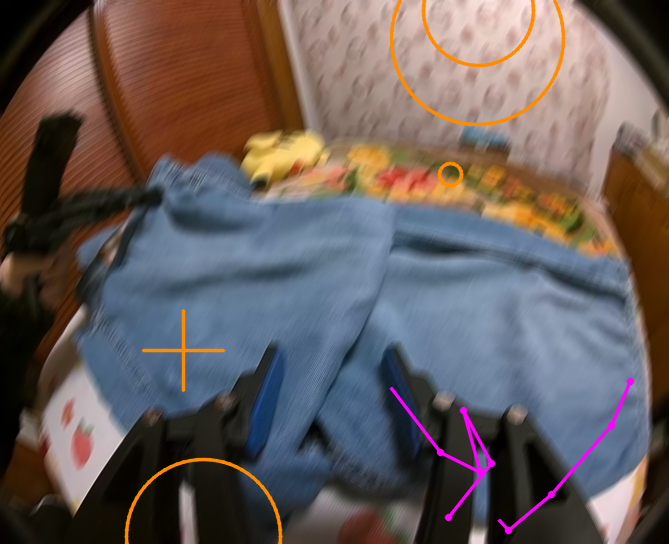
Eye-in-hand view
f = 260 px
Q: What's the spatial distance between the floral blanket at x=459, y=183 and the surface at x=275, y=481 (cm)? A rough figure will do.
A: 99 cm
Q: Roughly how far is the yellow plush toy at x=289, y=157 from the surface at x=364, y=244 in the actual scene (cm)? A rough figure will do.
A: 89 cm
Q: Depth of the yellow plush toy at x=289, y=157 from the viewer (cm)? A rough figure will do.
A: 90 cm
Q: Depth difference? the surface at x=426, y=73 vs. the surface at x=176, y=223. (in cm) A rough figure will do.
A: 98 cm
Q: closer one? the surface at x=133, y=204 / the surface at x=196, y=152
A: the surface at x=133, y=204
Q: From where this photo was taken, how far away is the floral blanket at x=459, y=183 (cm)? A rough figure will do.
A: 81 cm
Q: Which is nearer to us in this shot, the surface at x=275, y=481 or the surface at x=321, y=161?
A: the surface at x=275, y=481
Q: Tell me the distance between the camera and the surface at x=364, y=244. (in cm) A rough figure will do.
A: 16 cm
